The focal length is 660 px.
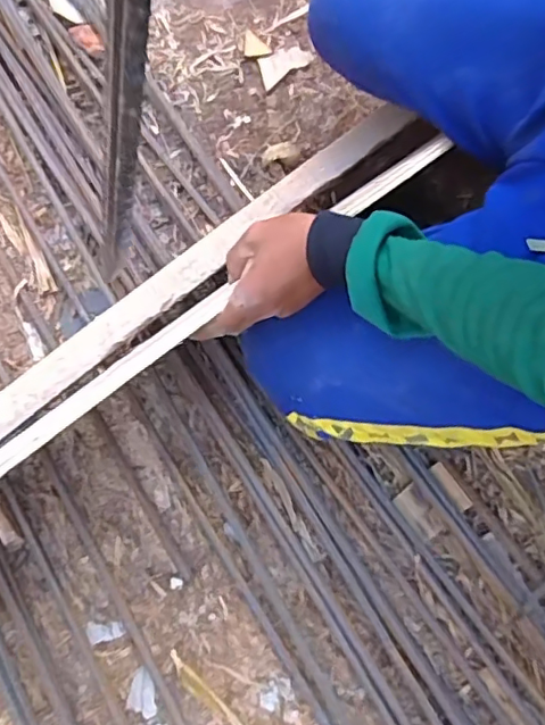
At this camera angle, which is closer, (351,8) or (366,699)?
(351,8)

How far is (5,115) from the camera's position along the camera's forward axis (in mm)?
821

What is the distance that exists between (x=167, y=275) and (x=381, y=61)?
0.294 metres

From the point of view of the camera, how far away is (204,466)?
2.371 feet

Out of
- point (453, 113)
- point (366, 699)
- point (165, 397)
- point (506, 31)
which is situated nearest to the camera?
point (506, 31)

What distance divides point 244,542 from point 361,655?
15.7 cm

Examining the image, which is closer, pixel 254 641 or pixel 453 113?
pixel 453 113

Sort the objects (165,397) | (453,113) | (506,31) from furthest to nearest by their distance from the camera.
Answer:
(165,397) → (453,113) → (506,31)

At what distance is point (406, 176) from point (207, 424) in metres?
0.345

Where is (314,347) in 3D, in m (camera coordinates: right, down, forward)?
(0.037, -0.015, 0.557)

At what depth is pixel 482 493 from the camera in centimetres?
71.9

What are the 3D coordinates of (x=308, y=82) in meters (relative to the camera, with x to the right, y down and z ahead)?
(0.047, -0.365, 0.813)

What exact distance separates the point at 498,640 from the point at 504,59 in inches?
21.67

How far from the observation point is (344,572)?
2.256ft

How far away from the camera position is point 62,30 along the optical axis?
838mm

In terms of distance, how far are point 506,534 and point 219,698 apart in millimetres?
326

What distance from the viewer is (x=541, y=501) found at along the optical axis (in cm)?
71.6

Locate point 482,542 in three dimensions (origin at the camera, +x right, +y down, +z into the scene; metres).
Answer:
(0.221, 0.184, 0.699)

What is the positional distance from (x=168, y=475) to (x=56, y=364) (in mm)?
172

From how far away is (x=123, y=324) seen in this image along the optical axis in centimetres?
65.9

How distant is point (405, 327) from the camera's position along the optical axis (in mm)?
498

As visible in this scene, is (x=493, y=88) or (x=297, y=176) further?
(x=297, y=176)

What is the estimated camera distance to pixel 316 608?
2.247ft
